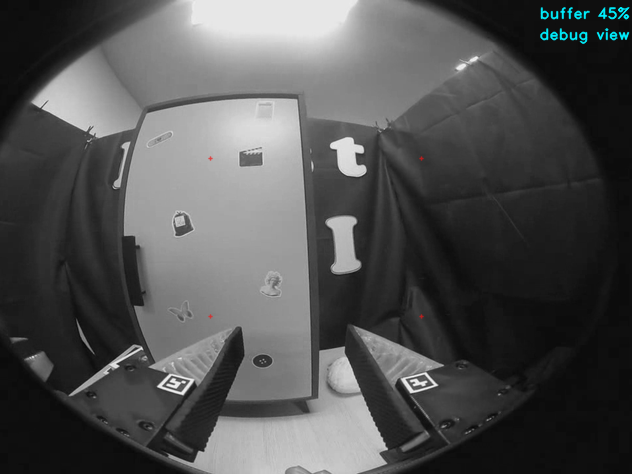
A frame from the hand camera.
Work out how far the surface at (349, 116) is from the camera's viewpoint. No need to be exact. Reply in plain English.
120 centimeters, roughly.
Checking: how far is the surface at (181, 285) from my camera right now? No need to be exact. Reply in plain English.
Somewhere near 30 centimeters.
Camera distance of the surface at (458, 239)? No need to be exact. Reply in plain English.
It's roughly 57 centimeters from the lens.
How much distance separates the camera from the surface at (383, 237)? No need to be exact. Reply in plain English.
The camera is 108 centimeters from the surface at (383, 237).
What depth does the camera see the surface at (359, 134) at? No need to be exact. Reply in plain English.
The depth is 118 centimeters.
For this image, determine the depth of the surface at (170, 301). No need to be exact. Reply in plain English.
29 centimeters, roughly.
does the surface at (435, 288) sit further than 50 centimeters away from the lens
Yes.
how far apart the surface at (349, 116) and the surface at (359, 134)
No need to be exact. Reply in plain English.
19 centimeters
